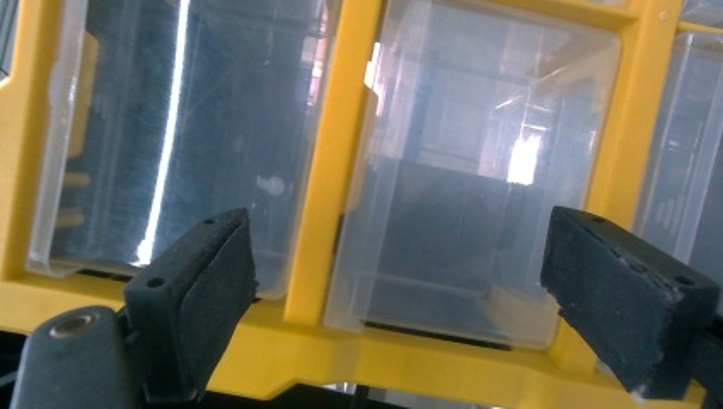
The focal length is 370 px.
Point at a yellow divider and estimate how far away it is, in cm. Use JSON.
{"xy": [329, 171], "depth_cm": 11.7}
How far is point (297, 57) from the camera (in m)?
0.13
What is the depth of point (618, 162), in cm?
11.7
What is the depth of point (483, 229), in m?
0.13
